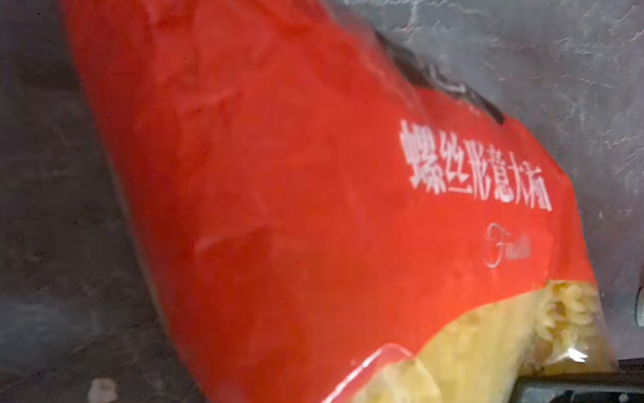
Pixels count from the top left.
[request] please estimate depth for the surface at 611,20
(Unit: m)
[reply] I'd say 0.365m.
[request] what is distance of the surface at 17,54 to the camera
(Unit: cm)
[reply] Depth: 11.6cm.
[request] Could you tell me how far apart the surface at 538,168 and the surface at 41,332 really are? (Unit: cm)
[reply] It comes to 15.1cm.
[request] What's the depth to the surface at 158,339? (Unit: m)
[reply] Maybe 0.131m.
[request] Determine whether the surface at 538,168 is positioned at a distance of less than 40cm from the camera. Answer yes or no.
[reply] Yes
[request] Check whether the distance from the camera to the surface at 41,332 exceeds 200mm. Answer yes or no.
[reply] No
